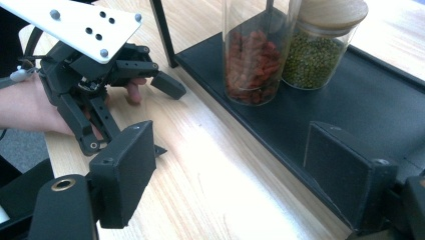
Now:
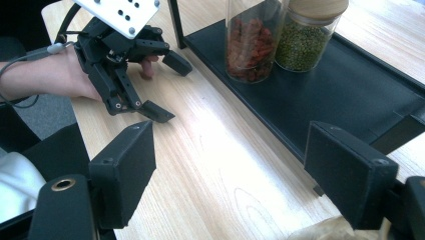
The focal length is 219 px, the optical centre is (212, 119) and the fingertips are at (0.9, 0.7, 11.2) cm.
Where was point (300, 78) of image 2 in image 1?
[311, 97]
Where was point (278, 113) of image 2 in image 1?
[290, 141]
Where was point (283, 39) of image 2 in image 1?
[290, 53]
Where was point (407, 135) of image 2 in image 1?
out of view
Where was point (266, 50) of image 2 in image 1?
[272, 67]
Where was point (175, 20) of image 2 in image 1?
[164, 36]
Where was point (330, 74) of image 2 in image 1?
[346, 90]
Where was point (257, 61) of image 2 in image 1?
[262, 81]
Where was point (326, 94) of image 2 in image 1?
[345, 115]
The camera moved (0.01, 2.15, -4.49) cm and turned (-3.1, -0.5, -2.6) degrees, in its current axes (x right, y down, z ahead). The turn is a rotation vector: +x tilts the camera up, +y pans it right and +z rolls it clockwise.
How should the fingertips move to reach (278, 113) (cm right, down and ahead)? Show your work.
Same point in image 1: (290, 141)
Lens distortion: small
With the camera's turn undone = (290, 141) rotated by (3.1, 0.5, 2.6) degrees = (291, 133)
Parallax in y = 133 - 113 = 20 px
Pixels from centre = 133 - 119 = 14 px
Depth = (focal length · move down - pixels from centre · move ahead) / parallax = (219 · 2.15 - 14 · (-4.49)) / 20 = (470.85 - (-62.86)) / 20 = 533.71 / 20 = 26.7 cm
Right of the camera = (x - centre x) · depth / focal length = (278 - 212) · 26.7 / 219 = 8.0 cm
Down from the camera = (y - centre y) · depth / focal length = (113 - 119) · 26.7 / 219 = -0.7 cm
Offset = (right, down, depth) - fingertips = (8.0, -0.7, 26.7) - (0.9, 0.7, 11.2) = (7.1, -1.4, 15.5) cm
Would closing now pinch that exact spot? no
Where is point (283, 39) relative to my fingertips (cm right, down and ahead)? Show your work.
Same point in image 1: (290, 53)
Lens distortion: small
With the camera's turn undone = (290, 53) rotated by (3.1, 0.5, 2.6) degrees = (297, 43)
Parallax in x = 297 - 283 = 14 px
Pixels from centre = 297 - 212 = 85 px
Depth = (focal length · move right - pixels from centre · move ahead) / parallax = (219 · 0.01 - 85 · (-4.49)) / 14 = (2.19 - (-381.65)) / 14 = 383.84 / 14 = 27.4 cm
Right of the camera ≈ 9.0 cm
Down from the camera ≈ -10.2 cm
Offset = (right, down, depth) - fingertips = (9.0, -10.2, 27.4) - (0.9, 0.7, 11.2) = (8.1, -10.9, 16.2) cm
Would closing now pinch that exact spot? no
